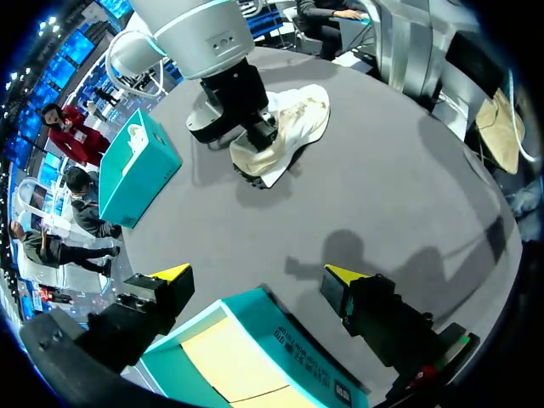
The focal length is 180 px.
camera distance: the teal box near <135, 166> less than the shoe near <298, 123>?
no
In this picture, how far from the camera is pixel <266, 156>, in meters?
Looks like 0.310 m.
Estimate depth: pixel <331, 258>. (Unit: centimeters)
I'd say 29.4 cm.
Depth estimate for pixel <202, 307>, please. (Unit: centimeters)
Pixel <202, 307> sits about 33.8 cm away.
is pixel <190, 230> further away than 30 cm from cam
yes
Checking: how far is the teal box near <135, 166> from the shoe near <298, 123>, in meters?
Around 0.417 m, point to point.
